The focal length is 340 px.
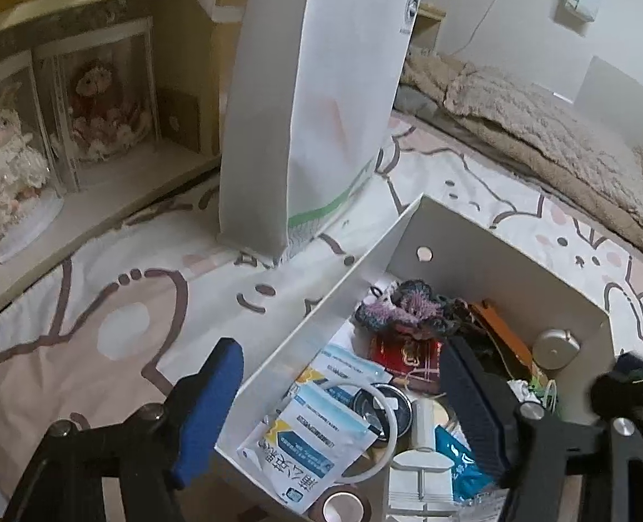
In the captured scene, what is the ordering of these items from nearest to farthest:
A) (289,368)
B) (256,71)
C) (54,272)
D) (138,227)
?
(289,368), (256,71), (54,272), (138,227)

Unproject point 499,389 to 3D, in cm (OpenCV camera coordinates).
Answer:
(4.9, 3.6, 8.1)

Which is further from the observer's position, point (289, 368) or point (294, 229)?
point (294, 229)

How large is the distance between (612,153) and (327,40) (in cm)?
93.4

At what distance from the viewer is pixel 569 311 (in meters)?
0.300

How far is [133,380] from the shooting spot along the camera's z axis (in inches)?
9.62

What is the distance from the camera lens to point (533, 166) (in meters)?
0.700

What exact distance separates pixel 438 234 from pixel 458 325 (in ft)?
0.345

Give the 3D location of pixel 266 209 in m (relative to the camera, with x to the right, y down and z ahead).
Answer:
(-0.055, -0.052, 0.336)

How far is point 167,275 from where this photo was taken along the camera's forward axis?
329 millimetres

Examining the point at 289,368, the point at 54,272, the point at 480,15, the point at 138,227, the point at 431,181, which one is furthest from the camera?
the point at 480,15

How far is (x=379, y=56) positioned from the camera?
289 mm

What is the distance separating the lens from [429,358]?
1.000 feet

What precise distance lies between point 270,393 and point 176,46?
43.4 centimetres

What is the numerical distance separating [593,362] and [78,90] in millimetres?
715

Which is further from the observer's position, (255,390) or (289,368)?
(289,368)

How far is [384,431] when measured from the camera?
0.216 meters

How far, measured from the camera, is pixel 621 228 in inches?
24.50

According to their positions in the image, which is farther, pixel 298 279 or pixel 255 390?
pixel 298 279

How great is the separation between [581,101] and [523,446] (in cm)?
131.3

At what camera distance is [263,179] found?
1.035 ft

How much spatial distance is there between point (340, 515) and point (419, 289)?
0.765ft

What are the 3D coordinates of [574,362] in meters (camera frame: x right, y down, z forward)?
(0.287, 0.118, 0.298)
